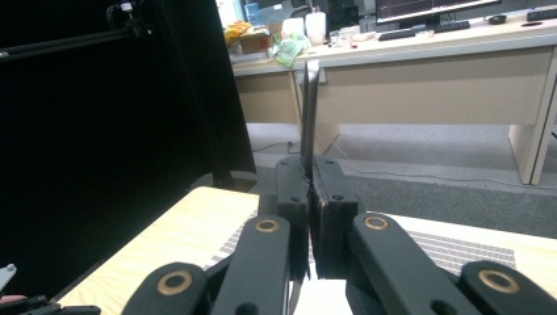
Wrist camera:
**Along the viewing direction, how far away is the spot at pixel column 469, row 46?**
About 1.244 m.

**Along the viewing direction, how far away is the spot at pixel column 248, row 259?**
About 0.058 m.

**Along the viewing direction, how far away is the spot at pixel column 432, row 53?**
About 1.315 m.

**Along the viewing direction, how far away is the spot at pixel column 128, row 272?**
About 0.531 m.

**Along the viewing direction, how far away is the spot at pixel column 97, row 280?**
About 0.529 m.

**Along the viewing direction, how far away is the spot at pixel column 486, row 285?**
About 0.052 m.

